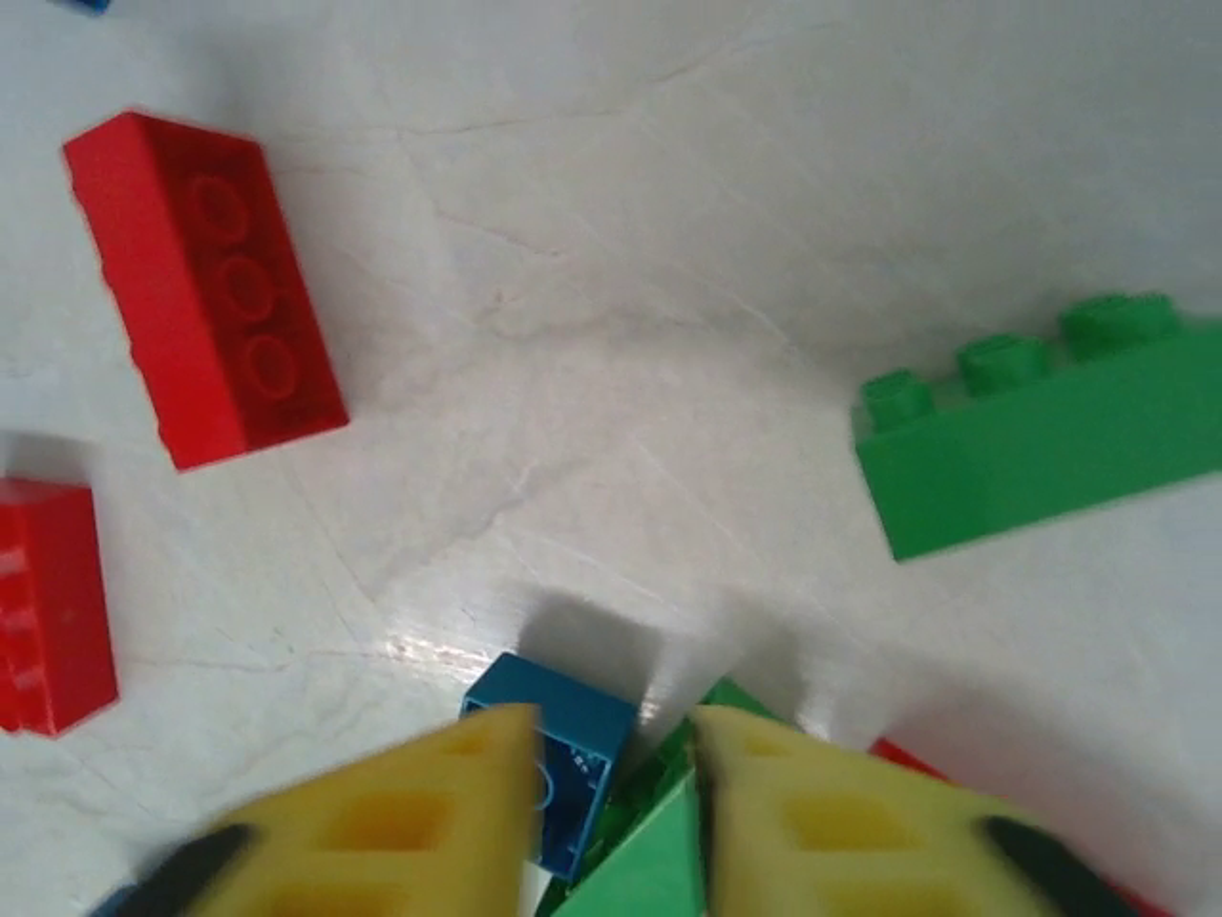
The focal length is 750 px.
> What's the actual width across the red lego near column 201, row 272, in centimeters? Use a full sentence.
The true width of the red lego near column 201, row 272 is 3.5 centimeters.
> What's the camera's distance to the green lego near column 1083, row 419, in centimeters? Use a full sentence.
The camera sees the green lego near column 1083, row 419 at a depth of 9.8 centimeters.
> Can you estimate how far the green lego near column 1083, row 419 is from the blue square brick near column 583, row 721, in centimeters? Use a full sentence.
The direct distance between the blue square brick near column 583, row 721 and the green lego near column 1083, row 419 works out to 10.1 centimeters.
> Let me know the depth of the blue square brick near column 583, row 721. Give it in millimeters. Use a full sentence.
Seen from the camera, the blue square brick near column 583, row 721 lies at a depth of 148 millimeters.
